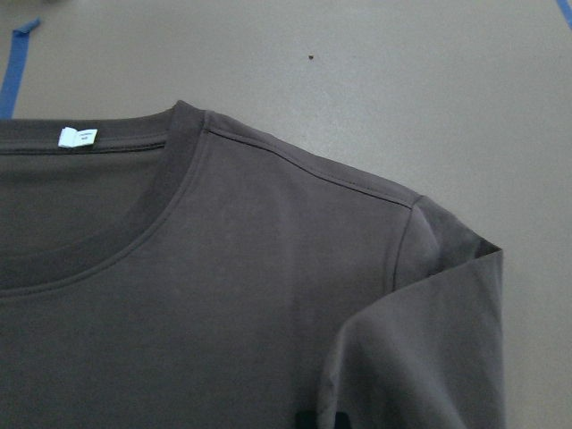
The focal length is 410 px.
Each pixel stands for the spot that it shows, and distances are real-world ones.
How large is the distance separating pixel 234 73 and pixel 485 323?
8.15 inches

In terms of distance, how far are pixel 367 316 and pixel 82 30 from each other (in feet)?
0.835

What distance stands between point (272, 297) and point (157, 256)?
6.2 cm

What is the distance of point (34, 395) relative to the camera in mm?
178

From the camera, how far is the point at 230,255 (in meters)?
0.215

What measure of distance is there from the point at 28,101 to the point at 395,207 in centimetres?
22.5

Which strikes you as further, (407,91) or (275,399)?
(407,91)

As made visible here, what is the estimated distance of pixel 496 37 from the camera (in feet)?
1.020

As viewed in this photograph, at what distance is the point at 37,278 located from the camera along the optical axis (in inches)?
7.88

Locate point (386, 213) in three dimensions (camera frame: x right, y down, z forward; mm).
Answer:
(56, 0, 234)

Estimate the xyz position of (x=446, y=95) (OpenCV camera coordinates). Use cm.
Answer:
(10.8, -8.0, 28.0)

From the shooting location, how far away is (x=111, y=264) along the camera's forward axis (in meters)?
0.207

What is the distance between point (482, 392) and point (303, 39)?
240 millimetres

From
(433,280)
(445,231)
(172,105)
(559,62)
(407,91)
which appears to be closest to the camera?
(433,280)

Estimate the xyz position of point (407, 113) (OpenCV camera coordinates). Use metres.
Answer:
(0.079, -0.065, 0.269)

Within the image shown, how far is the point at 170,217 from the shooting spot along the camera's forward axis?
0.220 m

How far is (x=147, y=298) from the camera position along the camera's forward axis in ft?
0.660

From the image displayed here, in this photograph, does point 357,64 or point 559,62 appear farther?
point 559,62

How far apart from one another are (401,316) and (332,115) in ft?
0.431

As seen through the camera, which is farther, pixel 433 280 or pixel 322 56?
pixel 322 56

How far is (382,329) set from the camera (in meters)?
0.192

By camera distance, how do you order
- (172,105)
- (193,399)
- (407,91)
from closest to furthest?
(193,399) → (172,105) → (407,91)

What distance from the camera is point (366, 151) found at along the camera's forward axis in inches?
9.97
